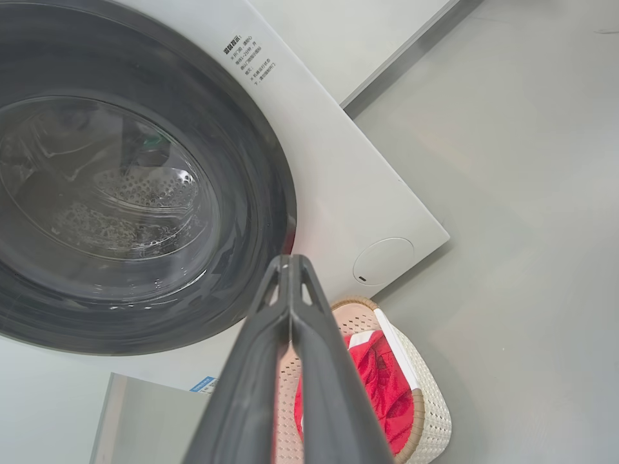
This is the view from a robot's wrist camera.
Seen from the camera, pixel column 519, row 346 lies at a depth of 42.2 cm.
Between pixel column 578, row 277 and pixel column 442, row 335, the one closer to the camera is pixel column 578, row 277.
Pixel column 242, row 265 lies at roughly 45.4 cm from the camera.
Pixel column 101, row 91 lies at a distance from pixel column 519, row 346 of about 58.5 cm.
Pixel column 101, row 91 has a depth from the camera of 32.5 cm.
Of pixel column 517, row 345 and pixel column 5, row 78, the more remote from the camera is pixel column 517, row 345.
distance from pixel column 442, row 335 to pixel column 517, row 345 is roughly 10.6 cm
